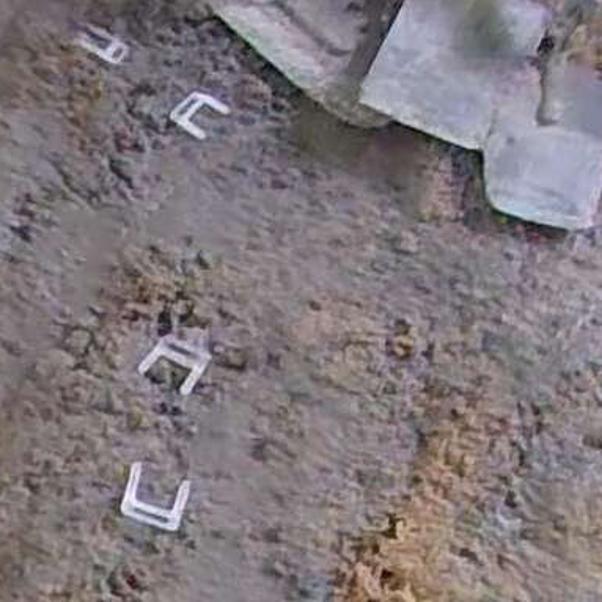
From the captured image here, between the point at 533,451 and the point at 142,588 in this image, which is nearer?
the point at 142,588

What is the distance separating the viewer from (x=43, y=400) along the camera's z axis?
1.738 feet

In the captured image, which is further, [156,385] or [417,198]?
[417,198]

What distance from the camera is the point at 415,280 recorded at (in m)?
0.60

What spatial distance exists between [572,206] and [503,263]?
0.06 meters

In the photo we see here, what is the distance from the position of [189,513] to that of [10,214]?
21.0 centimetres

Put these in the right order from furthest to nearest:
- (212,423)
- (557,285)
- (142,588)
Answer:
(557,285)
(212,423)
(142,588)

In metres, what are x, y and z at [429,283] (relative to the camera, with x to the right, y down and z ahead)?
(0.074, -0.010, 0.596)

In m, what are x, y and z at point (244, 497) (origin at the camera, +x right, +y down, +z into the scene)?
(-0.029, 0.100, 0.519)

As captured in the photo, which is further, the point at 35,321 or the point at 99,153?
the point at 99,153

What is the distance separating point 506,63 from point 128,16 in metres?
0.26

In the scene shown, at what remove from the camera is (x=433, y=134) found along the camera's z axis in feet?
2.08

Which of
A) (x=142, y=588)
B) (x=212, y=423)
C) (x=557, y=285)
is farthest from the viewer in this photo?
(x=557, y=285)

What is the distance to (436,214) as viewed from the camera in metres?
0.63

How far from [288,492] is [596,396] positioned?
176 mm

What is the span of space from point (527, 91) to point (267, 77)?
0.17 m

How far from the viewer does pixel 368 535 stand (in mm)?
512

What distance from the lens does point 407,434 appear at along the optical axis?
1.779 ft

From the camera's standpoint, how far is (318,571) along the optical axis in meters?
0.50

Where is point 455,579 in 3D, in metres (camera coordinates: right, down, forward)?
(0.074, 0.134, 0.500)

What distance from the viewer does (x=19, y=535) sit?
1.604ft

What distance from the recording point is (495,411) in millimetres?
546

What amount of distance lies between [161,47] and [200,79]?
0.04m
